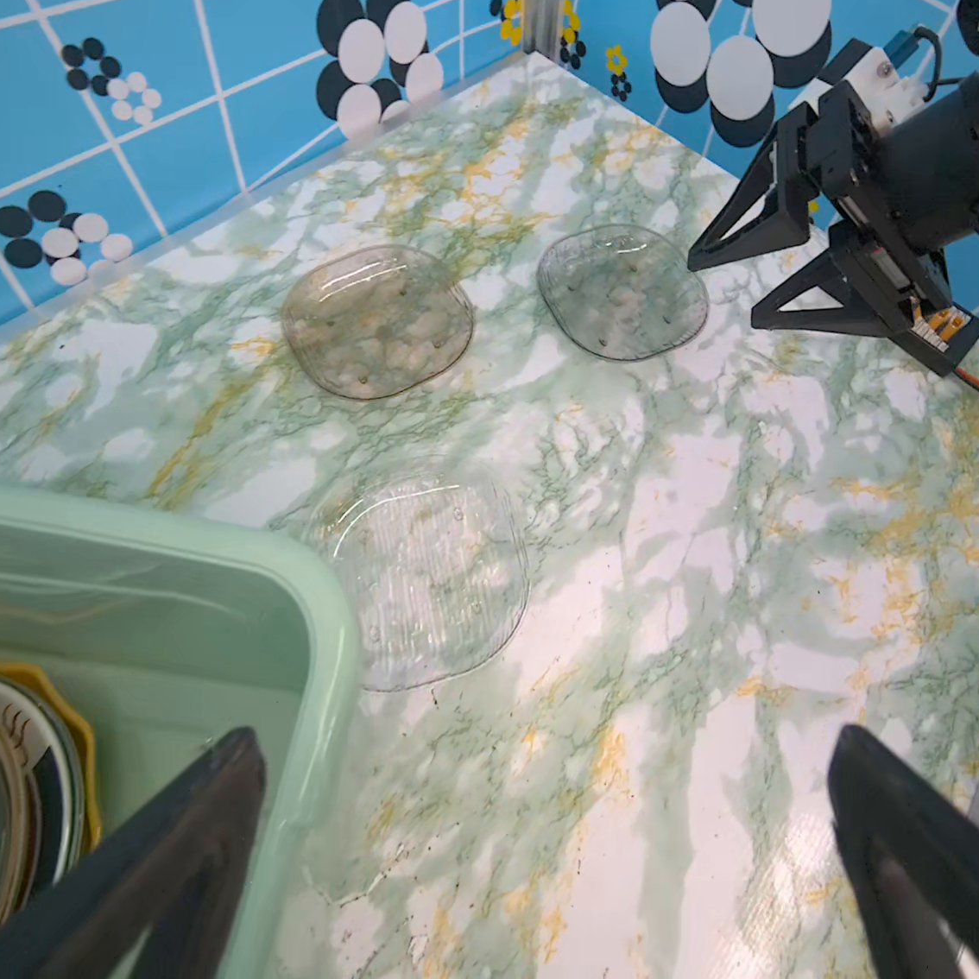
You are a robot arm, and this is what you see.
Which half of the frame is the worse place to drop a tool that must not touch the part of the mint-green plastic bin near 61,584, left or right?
Left
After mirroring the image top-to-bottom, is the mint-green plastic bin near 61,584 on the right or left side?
Left
